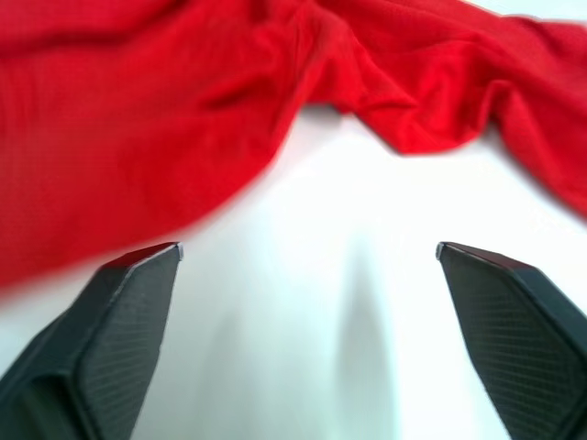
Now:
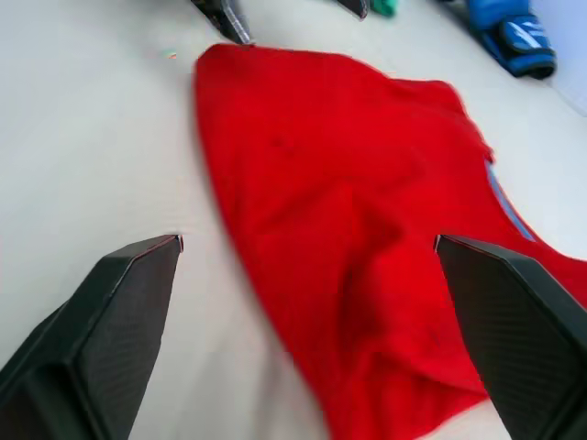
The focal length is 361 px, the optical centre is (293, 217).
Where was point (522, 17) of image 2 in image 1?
out of view
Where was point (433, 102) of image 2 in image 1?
out of view
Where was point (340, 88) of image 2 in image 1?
out of view
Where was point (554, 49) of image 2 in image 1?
out of view
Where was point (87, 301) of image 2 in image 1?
on the gripper
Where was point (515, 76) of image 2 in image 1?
out of view
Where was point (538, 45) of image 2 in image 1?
out of view
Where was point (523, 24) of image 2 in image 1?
out of view
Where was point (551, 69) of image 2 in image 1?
out of view
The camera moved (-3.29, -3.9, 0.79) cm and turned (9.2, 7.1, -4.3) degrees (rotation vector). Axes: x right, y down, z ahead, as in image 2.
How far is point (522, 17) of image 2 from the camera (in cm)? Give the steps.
In image 1: out of view, so can't triangulate
Depth ≈ 55.2 cm
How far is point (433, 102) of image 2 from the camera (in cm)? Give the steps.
In image 1: out of view, so can't triangulate
Depth ≈ 32.3 cm
